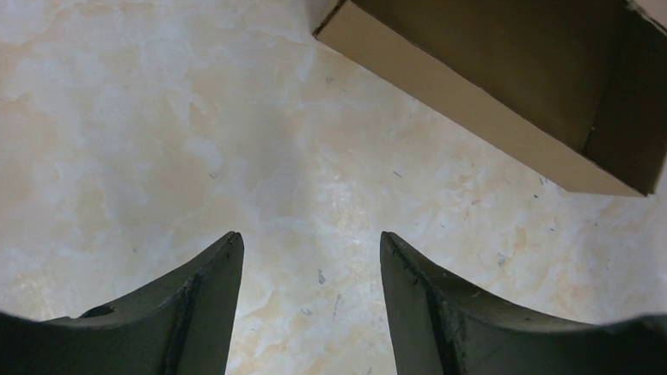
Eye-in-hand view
<question>Is the cardboard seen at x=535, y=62 beyond where the jaws end up after a 9.8 centimeters advance along their pointing direction?</question>
<answer>Yes.</answer>
<question>The cardboard sits on which side of the fingers, left or right?</question>
<answer>right</answer>
